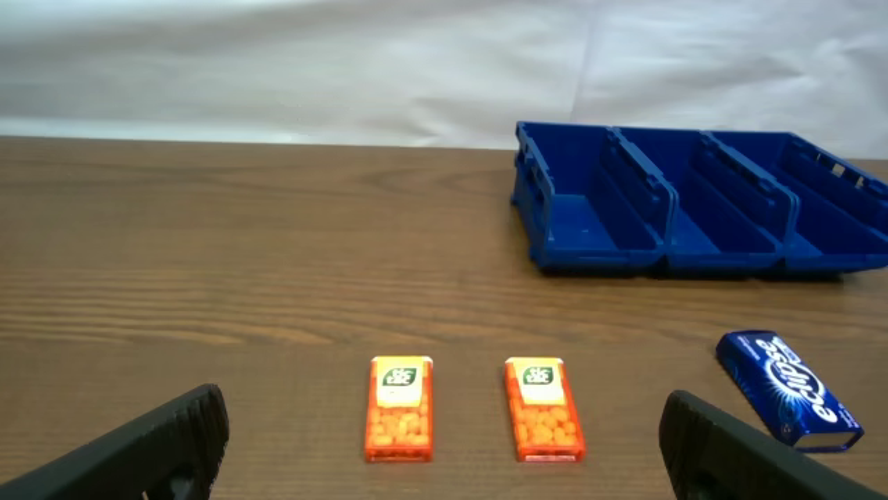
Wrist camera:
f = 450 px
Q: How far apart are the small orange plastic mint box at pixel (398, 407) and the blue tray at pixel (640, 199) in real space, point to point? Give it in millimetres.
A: Approx. 274 millimetres
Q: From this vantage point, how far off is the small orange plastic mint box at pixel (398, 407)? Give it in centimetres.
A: Approx. 25.6 centimetres
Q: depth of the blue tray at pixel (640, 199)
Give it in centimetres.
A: Approx. 38.8 centimetres
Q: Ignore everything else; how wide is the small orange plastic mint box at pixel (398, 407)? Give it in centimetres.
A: Approx. 3.6 centimetres
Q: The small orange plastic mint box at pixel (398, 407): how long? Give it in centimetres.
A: Approx. 6.1 centimetres
